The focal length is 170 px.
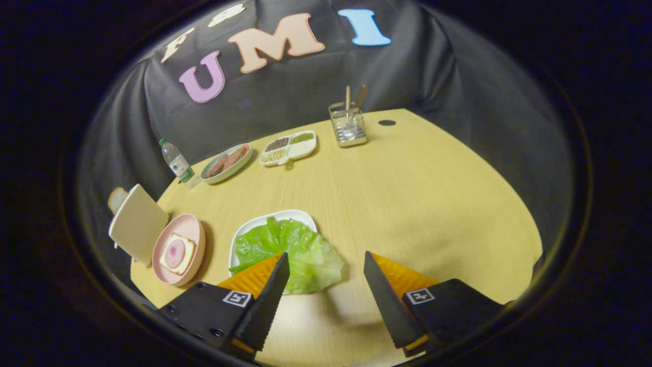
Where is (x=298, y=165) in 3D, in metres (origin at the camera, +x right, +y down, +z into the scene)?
(-0.077, -0.068, 0.389)

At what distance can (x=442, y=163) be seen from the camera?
0.285 meters

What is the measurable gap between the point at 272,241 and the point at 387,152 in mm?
309

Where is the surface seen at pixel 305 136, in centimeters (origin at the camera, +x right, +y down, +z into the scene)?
(-8.0, -19.0, 48.8)

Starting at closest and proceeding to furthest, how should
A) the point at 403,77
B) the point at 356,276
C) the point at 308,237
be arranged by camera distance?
the point at 356,276, the point at 308,237, the point at 403,77

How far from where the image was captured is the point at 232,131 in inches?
27.06

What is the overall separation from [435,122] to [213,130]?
1133mm

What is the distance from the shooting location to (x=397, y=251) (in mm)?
179

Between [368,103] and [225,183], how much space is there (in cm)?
63.5

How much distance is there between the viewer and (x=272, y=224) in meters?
0.223

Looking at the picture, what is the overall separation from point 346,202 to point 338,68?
0.654 meters

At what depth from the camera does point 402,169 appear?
29.9cm

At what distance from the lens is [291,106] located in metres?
0.640

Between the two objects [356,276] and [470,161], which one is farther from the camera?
[470,161]

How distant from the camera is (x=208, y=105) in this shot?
1.832 feet

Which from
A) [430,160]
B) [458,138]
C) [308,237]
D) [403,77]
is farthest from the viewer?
[458,138]

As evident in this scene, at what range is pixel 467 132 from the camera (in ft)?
2.120

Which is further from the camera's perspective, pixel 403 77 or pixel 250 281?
pixel 403 77

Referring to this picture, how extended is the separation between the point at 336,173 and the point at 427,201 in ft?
0.596

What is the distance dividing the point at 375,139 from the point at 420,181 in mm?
208

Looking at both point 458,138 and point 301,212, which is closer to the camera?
point 301,212

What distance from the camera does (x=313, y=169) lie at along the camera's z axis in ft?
1.189

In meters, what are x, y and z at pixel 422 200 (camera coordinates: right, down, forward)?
(0.141, 0.018, 0.233)
